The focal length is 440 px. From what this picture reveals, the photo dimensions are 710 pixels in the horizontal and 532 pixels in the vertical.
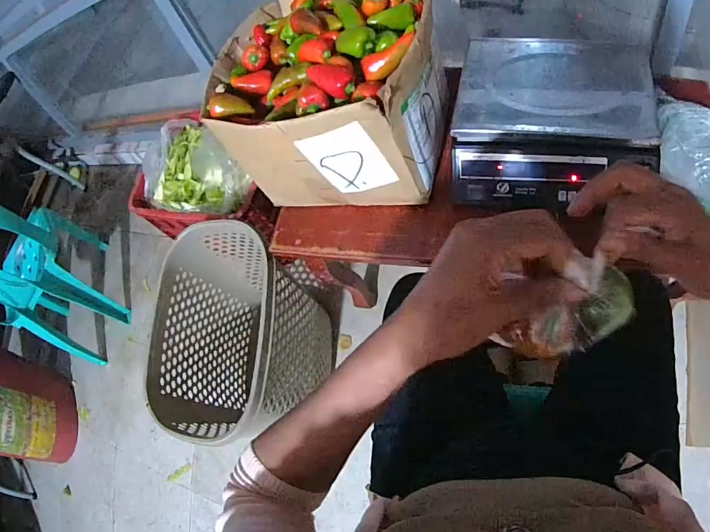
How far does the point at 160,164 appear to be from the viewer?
126.1cm

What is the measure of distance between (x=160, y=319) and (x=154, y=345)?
0.061 metres

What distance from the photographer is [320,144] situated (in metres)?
0.602

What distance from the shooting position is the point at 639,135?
552mm

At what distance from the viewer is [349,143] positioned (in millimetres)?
607

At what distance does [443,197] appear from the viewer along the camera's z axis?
747 millimetres

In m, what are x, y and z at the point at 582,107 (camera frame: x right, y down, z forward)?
(0.350, -0.251, 0.594)

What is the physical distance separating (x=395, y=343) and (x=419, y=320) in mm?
25

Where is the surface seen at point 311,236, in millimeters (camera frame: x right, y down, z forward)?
(-81, -52, 810)

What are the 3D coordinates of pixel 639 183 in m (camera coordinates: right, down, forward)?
(0.187, -0.054, 0.245)

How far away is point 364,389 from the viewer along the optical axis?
29.9 cm

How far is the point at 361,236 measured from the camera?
30.76 inches

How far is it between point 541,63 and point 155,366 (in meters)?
0.990

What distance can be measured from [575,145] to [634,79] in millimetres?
173

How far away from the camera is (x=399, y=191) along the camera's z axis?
71.4cm

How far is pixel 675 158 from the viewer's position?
571 mm
